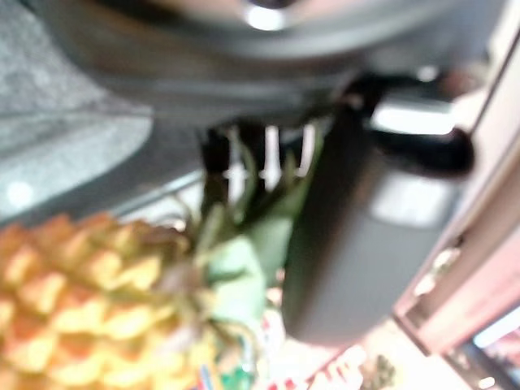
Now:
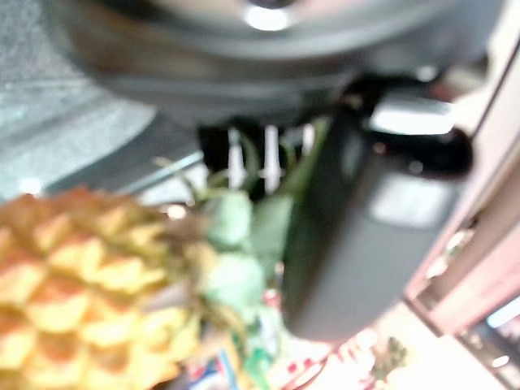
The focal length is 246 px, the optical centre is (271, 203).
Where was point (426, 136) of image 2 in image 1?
on the gripper
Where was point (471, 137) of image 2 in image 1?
on the gripper
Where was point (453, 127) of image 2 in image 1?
on the gripper
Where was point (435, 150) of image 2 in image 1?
on the gripper
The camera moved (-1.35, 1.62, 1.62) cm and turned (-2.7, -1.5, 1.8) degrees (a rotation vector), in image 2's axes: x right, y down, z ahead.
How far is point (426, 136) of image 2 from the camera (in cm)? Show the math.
Match in image 1: it moves with the camera, so can't triangulate
Depth ≈ 5.8 cm
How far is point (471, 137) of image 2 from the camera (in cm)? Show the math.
Match in image 1: it moves with the camera, so can't triangulate
Depth ≈ 5.6 cm
